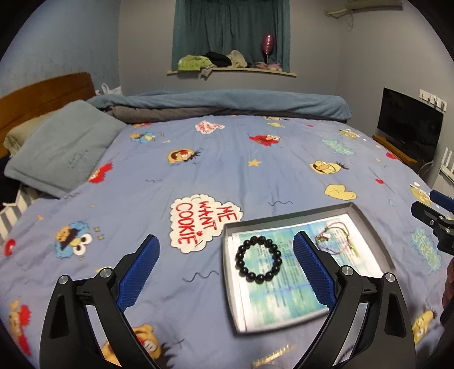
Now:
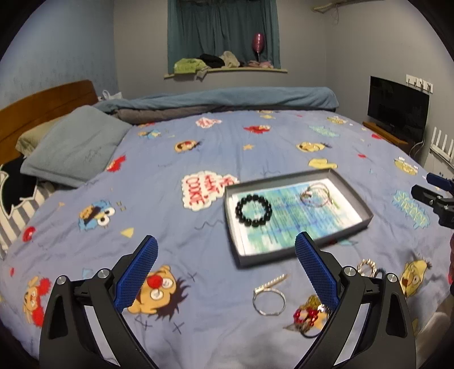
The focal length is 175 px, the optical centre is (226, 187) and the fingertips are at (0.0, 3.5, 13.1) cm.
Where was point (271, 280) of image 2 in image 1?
[273, 352]
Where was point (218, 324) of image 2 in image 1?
out of view
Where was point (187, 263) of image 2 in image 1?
[173, 324]
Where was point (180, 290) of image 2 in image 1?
[165, 358]
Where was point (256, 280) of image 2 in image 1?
[255, 352]
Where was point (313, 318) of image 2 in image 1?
out of view
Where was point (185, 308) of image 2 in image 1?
out of view
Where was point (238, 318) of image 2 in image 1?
out of view
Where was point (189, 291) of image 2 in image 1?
[175, 360]
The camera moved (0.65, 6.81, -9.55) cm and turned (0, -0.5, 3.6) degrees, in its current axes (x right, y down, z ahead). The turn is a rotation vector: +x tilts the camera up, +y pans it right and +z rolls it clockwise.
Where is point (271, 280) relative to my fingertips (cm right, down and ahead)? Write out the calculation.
Same point in image 1: (273, 352)
Lens distortion: too large to triangulate
Depth by eye ≈ 24.2 cm
Right of the camera ≈ 7.0 cm
Down from the camera ≈ 14.8 cm
From the fingertips = (right, down, depth) − fingertips = (7.0, 14.8, 24.2) − (0.0, 3.5, 13.1) = (7.0, 11.3, 11.1) cm
Between the fingers? no
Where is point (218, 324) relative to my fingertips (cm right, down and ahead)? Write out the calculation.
Same point in image 1: out of view, so can't triangulate
Depth by eye ≈ 18.5 cm
Right of the camera ≈ -1.1 cm
Down from the camera ≈ 18.7 cm
From the fingertips = (right, down, depth) − fingertips = (-1.1, 18.7, 18.5) − (0.0, 3.5, 13.1) = (-1.1, 15.2, 5.4) cm
Between the fingers? no
